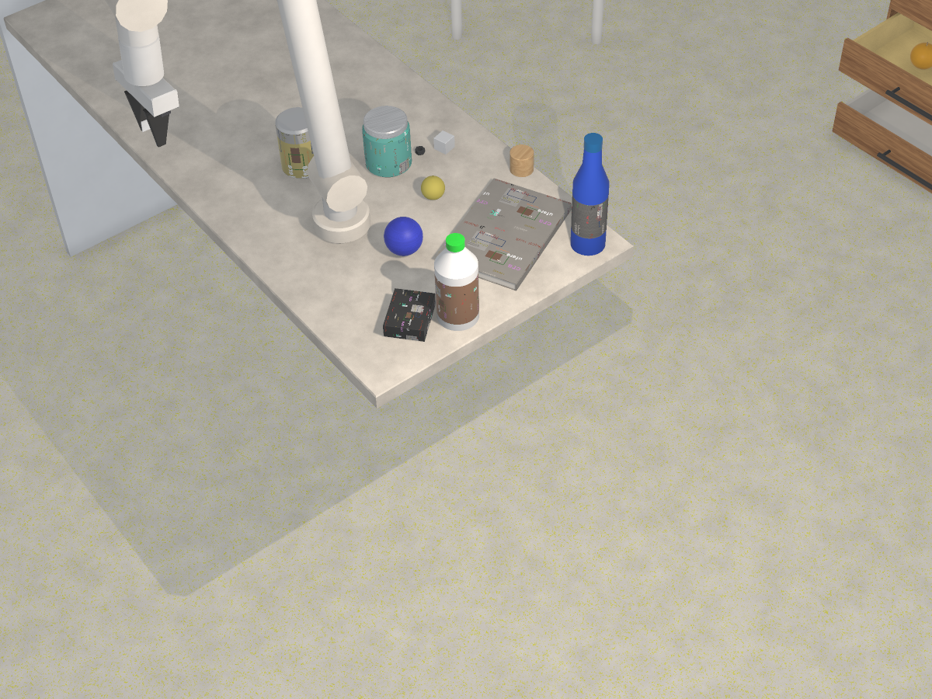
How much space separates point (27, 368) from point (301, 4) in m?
1.416

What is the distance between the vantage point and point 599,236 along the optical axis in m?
2.515

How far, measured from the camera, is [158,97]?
217.3 centimetres

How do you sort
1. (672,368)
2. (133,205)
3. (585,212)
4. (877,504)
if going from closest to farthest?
(585,212) → (877,504) → (672,368) → (133,205)

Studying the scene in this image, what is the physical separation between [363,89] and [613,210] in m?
0.942

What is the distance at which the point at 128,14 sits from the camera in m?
2.074

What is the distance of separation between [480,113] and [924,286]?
3.943 feet

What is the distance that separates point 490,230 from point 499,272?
0.339 ft

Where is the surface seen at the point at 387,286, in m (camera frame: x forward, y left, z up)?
(2.503, 0.131, 0.106)

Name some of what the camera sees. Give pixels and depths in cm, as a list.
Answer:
- cube (444,142): 270.9 cm
- cylinder (521,161): 265.2 cm

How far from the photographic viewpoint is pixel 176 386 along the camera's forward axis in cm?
325.8

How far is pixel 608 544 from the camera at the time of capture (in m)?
2.954

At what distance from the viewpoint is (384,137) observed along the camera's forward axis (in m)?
2.616

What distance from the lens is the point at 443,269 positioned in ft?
7.693

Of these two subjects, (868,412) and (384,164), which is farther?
(868,412)

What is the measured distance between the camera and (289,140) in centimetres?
262.3

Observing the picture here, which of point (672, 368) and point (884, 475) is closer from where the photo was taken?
point (884, 475)

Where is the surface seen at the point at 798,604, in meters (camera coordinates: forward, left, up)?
(2.851, -0.634, -0.486)
